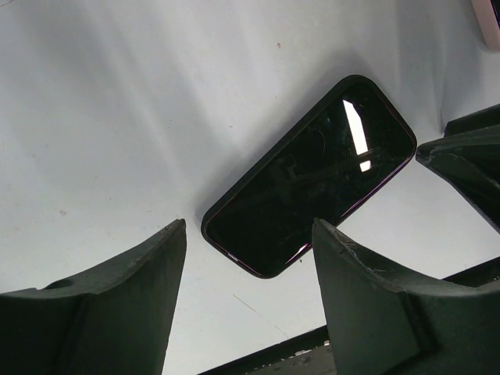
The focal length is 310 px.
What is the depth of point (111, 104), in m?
0.186
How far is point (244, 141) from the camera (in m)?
0.202
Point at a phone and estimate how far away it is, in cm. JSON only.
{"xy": [353, 141], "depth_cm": 19.8}
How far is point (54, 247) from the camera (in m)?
0.219
